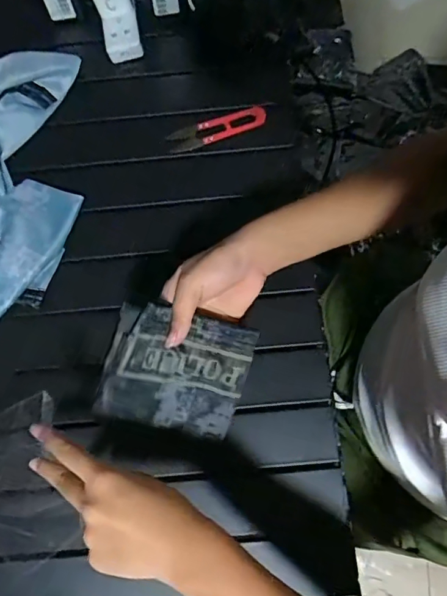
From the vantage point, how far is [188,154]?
0.53 m

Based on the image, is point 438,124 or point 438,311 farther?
point 438,124

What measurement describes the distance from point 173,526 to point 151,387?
0.363 ft

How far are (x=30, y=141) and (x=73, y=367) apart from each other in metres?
0.27

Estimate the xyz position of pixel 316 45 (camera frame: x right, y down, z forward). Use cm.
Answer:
(20.9, -57.1, 102.0)

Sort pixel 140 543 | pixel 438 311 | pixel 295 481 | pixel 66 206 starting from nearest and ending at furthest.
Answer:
1. pixel 438 311
2. pixel 140 543
3. pixel 295 481
4. pixel 66 206

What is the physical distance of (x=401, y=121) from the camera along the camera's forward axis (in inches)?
37.34

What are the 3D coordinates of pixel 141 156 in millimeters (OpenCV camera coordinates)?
(-96, -167, 530)

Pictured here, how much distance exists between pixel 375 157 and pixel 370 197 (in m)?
0.55

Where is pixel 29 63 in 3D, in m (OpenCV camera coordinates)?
(-0.230, -0.278, 0.535)

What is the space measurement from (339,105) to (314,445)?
0.72m

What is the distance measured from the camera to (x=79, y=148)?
21.00 inches

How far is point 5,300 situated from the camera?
1.566 feet

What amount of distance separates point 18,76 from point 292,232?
39.7 centimetres

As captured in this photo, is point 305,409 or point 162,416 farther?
point 305,409

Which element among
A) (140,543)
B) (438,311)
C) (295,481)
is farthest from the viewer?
(295,481)

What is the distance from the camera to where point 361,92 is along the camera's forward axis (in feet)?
3.13

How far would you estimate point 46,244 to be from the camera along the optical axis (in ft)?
1.57

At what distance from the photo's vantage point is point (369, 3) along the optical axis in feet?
3.49

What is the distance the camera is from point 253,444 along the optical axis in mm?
447

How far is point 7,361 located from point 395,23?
111.1 centimetres

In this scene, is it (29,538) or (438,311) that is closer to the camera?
(438,311)

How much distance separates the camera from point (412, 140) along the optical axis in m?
0.91
